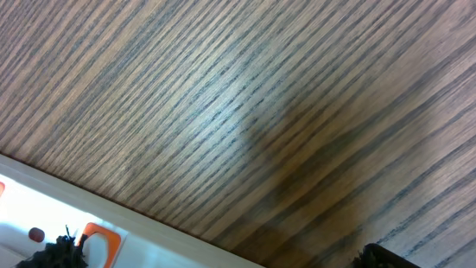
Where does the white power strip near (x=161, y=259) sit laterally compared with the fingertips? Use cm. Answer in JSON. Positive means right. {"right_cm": -2.2}
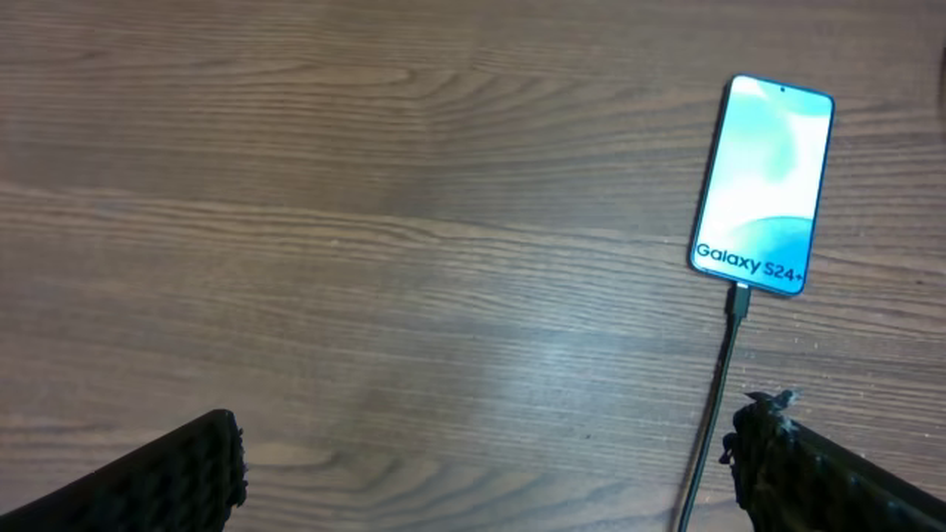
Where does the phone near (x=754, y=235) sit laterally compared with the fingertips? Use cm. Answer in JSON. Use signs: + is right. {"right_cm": 19.1}
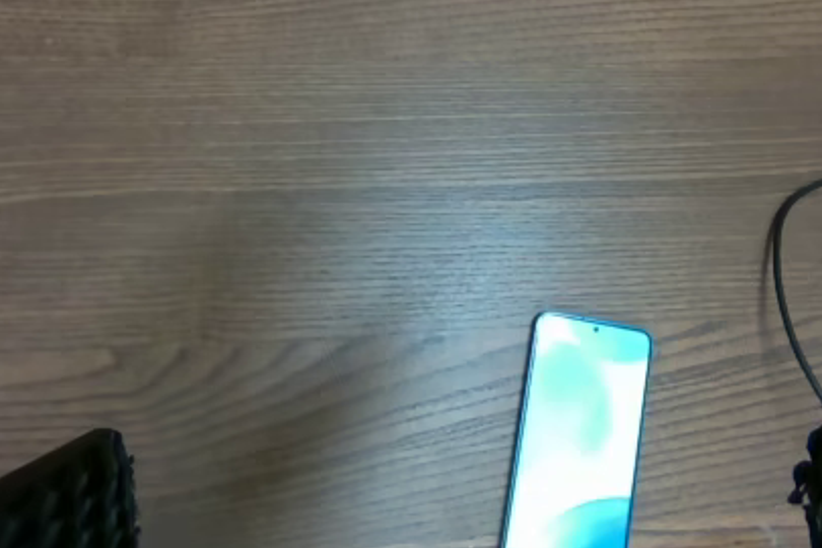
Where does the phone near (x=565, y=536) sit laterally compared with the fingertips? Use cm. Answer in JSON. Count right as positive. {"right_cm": 6.6}
